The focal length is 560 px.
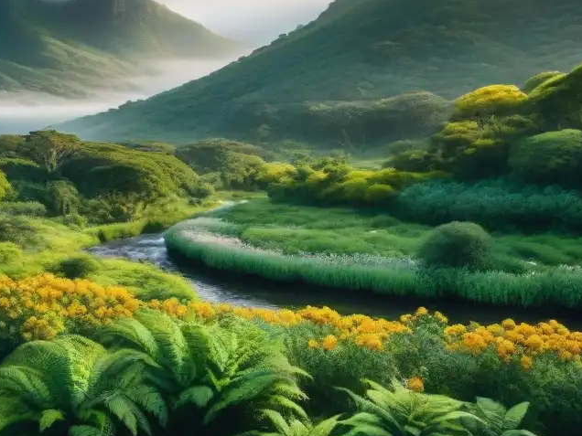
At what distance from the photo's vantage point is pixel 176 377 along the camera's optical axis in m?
6.40

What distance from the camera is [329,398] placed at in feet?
23.3

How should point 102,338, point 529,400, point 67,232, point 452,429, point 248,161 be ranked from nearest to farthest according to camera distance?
point 452,429 → point 529,400 → point 102,338 → point 67,232 → point 248,161

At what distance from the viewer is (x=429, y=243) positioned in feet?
61.6

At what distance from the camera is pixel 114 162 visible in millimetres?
40195

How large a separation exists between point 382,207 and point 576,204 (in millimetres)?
9422

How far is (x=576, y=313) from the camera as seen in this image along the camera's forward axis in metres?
15.9

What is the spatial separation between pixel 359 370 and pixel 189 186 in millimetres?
39313

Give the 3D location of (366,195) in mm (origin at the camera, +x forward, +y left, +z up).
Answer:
(30182, -4028, 1255)

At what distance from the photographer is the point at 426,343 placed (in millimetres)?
7726

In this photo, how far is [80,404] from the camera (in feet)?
19.4

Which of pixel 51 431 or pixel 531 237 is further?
pixel 531 237

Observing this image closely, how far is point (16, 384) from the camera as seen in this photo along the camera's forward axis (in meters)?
5.99

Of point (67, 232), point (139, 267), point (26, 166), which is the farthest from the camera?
point (26, 166)

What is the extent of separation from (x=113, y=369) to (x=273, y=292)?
12646 millimetres

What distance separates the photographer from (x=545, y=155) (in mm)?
26114

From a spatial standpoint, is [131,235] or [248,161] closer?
[131,235]

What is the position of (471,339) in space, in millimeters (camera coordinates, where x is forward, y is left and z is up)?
(7194, -2248, -1504)

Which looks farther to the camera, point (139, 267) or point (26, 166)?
point (26, 166)

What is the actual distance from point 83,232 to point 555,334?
2702cm

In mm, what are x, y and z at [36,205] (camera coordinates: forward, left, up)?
(33900, 15527, 798)

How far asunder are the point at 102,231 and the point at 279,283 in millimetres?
15148

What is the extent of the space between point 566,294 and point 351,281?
6259mm
